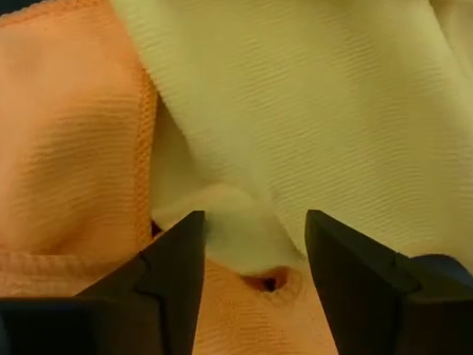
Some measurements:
Would the left arm have the shorter reach to the yellow towel near (360, 91), if arms stood at the photo's left and right edges?
Answer:
no
Say the orange cloth near (20, 105) is blown rightward. Does it drift toward the edge or the middle of the image?
Answer:
the middle
